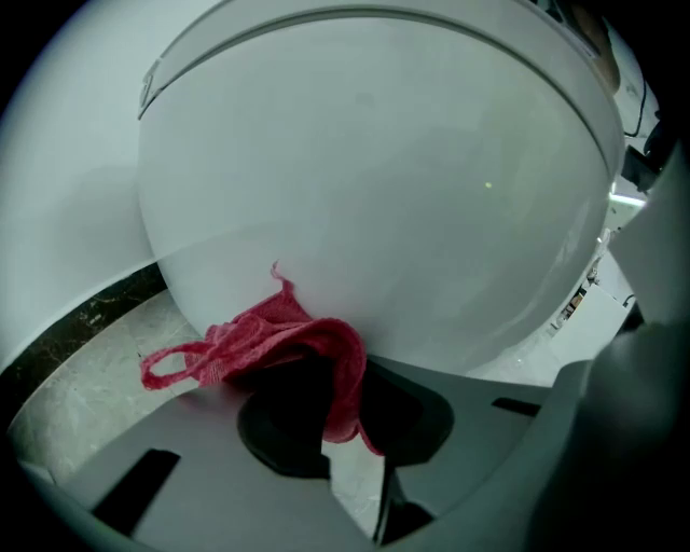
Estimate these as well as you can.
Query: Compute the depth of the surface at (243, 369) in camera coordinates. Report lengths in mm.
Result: The estimated depth of the surface at (243, 369) from the camera is 80 millimetres.
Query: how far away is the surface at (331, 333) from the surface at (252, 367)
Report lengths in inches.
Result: The surface at (252, 367) and the surface at (331, 333) sit about 2.1 inches from each other.
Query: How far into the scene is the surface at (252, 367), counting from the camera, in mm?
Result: The distance from the camera to the surface at (252, 367) is 83 millimetres.
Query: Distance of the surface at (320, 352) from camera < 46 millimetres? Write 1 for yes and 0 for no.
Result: 0
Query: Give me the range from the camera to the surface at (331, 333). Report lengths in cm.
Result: From the lens, the surface at (331, 333) is about 9.8 centimetres away.
